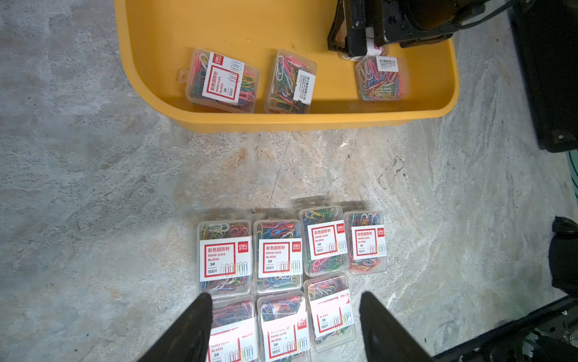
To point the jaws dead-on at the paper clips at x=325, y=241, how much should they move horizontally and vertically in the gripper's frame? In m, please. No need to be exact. The in-plane displacement from the gripper axis to the paper clips at x=325, y=241 amounts to 0.04 m right and 0.07 m down.
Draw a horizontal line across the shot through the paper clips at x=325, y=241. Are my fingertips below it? Yes.
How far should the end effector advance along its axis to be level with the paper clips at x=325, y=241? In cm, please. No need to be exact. Looks like 11 cm.
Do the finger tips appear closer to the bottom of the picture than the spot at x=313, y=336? No.
